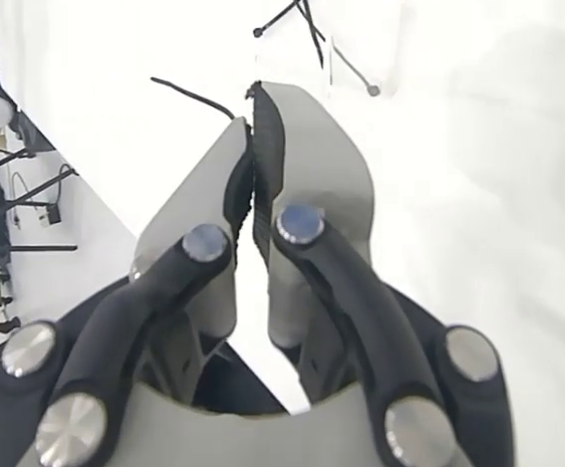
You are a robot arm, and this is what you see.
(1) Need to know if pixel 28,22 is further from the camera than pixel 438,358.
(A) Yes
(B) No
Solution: A
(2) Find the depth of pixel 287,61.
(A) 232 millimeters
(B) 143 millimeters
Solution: A
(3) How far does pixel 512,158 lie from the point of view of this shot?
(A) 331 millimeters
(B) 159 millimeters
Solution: B
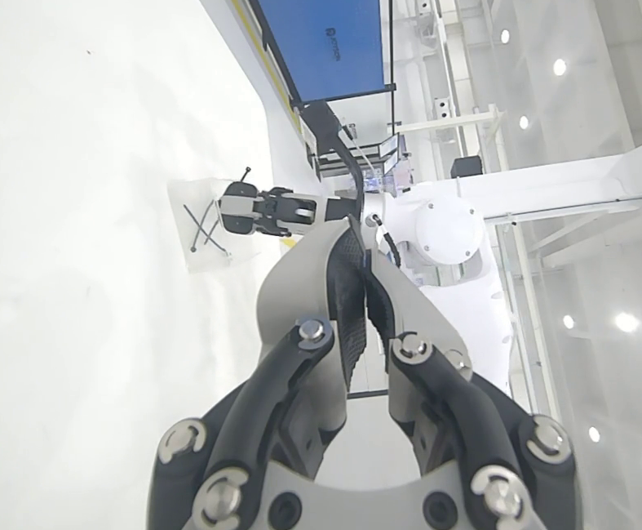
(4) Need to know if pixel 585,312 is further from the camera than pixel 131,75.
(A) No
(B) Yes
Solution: B
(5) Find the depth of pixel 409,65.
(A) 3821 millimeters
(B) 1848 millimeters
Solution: A
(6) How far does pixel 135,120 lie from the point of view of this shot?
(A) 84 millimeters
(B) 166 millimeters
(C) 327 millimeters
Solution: C
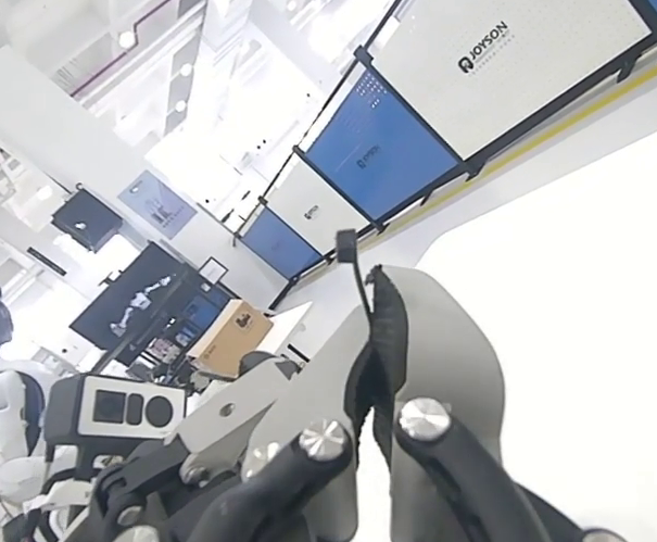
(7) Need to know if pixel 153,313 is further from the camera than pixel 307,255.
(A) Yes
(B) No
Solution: B
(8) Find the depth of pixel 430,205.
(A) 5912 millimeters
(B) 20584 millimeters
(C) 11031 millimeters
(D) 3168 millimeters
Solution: D
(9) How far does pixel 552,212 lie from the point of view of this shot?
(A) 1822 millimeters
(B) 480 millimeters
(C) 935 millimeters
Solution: B
